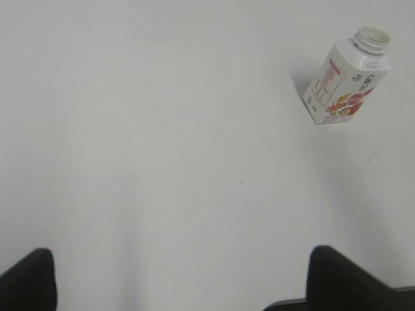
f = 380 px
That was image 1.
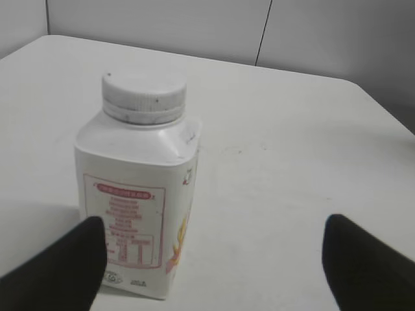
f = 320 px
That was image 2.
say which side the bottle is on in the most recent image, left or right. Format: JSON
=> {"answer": "left"}
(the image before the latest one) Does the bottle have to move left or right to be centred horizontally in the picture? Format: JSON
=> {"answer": "left"}
